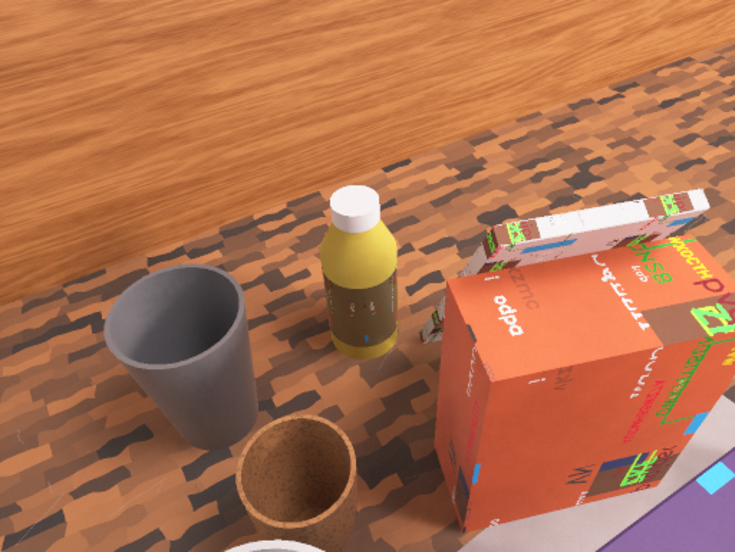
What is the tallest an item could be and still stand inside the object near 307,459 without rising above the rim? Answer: 8.4 cm.
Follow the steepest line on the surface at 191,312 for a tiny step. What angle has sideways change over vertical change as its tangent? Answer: 6 deg.
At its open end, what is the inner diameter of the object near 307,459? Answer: 5.2 cm.
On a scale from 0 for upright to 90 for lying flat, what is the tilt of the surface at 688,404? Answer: 0 deg.
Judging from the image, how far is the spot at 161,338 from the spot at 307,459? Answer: 12.4 cm.
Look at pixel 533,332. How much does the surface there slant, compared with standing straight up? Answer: 90 deg.
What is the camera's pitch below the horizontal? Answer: 46 deg.
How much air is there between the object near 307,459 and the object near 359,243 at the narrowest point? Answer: 10.0 cm.
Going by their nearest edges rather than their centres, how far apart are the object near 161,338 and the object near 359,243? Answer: 5.9 cm.
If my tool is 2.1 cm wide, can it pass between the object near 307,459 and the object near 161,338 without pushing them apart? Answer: Yes.
